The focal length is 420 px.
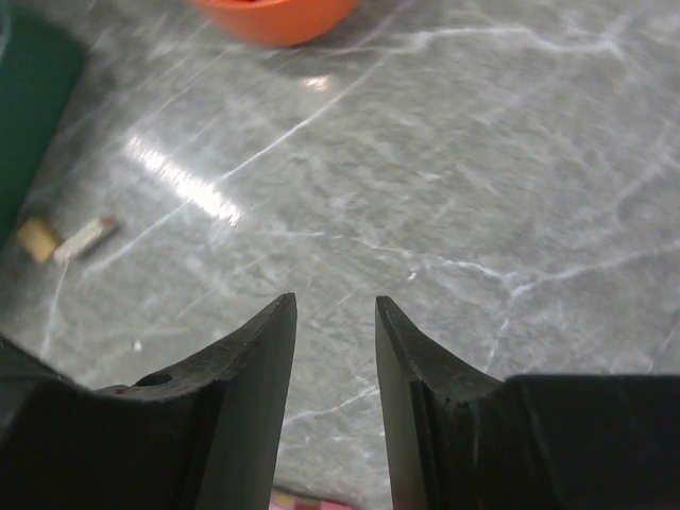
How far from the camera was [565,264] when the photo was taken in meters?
0.344

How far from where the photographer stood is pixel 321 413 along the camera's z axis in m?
0.391

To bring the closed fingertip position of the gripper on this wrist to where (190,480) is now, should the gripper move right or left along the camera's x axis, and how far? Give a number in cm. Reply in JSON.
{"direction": "left", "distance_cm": 1.9}

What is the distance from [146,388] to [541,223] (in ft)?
1.096

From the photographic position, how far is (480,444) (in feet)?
0.139

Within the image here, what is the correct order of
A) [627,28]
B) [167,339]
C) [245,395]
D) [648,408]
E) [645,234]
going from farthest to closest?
[167,339] → [645,234] → [627,28] → [245,395] → [648,408]

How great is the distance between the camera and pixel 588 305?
1.149 feet

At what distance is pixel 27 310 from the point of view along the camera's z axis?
1.288ft

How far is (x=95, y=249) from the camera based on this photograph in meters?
0.374

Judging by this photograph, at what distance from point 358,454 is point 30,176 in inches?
15.18

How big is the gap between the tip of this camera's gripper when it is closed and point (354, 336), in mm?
230

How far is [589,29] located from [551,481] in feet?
1.215

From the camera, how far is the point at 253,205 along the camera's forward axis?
35.4 centimetres

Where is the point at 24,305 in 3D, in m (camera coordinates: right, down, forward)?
(-0.306, 0.050, 0.392)

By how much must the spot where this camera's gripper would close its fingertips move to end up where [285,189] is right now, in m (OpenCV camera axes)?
(-0.047, -0.071, 0.200)

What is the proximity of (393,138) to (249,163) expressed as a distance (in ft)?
0.395

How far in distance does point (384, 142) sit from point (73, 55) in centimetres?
25.4

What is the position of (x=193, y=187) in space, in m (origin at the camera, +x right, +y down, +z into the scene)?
(-0.131, -0.056, 0.355)

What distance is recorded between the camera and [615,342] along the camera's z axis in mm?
355

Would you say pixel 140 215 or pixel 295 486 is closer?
pixel 140 215

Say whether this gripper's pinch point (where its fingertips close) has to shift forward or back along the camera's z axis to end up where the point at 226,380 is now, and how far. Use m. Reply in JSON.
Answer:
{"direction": "back", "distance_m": 0.075}

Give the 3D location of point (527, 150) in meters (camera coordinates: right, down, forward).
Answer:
(0.141, -0.081, 0.328)

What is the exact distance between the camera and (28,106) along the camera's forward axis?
304mm

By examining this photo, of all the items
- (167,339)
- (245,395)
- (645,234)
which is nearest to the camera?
(245,395)

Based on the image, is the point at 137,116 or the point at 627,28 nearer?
the point at 627,28

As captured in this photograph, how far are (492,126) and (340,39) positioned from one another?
136mm

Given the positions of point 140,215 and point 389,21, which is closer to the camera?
point 389,21
